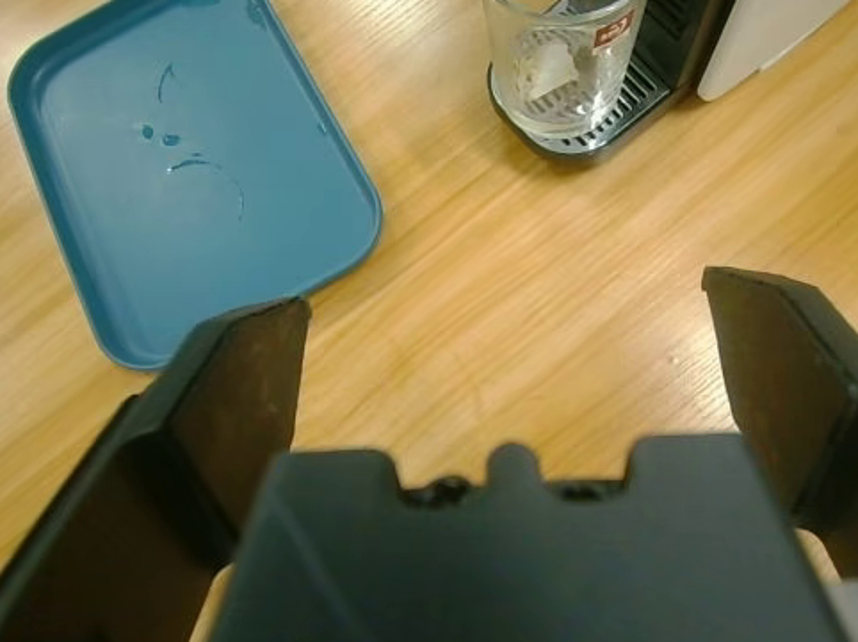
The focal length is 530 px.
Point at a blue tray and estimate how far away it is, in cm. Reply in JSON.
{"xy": [203, 182], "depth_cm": 31.0}
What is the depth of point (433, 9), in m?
0.327
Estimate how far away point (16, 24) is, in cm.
34.1
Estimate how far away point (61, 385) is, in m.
0.290
